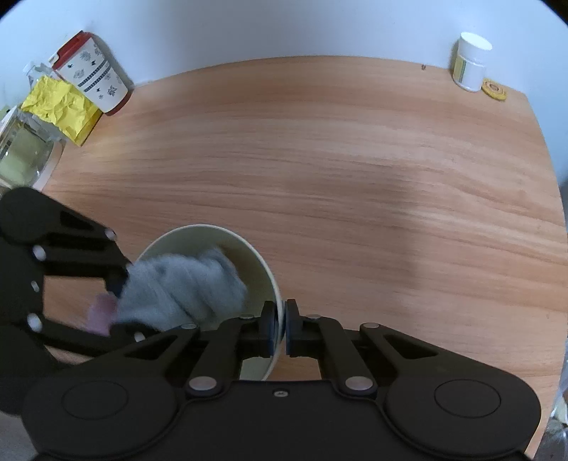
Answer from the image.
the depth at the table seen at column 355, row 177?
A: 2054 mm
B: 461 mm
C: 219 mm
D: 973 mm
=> C
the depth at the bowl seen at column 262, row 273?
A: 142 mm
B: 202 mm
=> A
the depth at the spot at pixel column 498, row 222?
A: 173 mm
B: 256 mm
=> A
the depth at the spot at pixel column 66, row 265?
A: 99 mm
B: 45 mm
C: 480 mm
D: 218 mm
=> A
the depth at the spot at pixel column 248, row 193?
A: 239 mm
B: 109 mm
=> A
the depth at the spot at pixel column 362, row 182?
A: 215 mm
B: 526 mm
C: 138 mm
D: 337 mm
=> A
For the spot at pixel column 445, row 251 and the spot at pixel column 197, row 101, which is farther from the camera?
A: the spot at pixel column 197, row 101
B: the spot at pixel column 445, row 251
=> A
